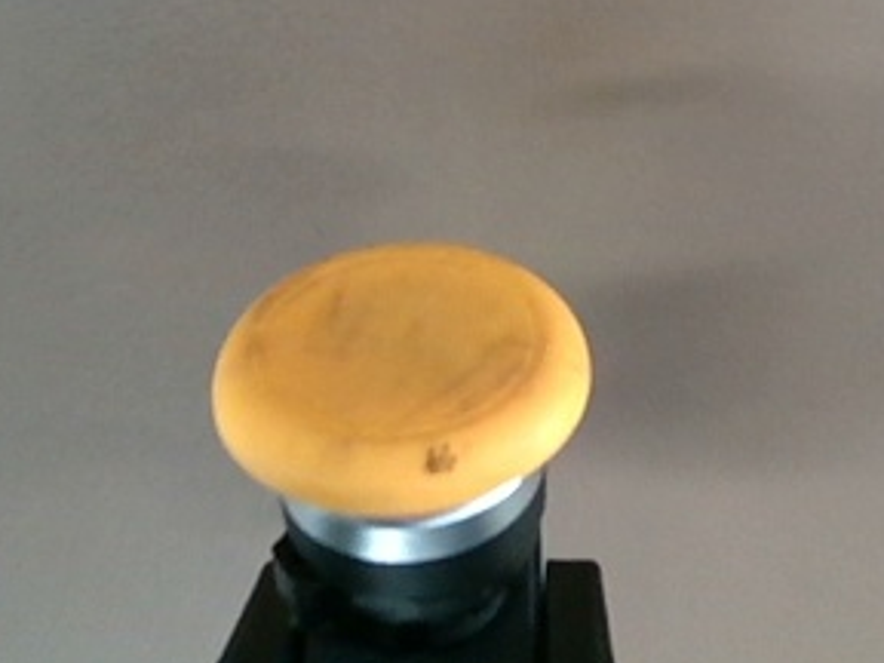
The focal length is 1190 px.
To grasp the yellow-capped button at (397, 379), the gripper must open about 0.04 m.
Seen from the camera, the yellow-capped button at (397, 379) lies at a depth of 0.12 m.
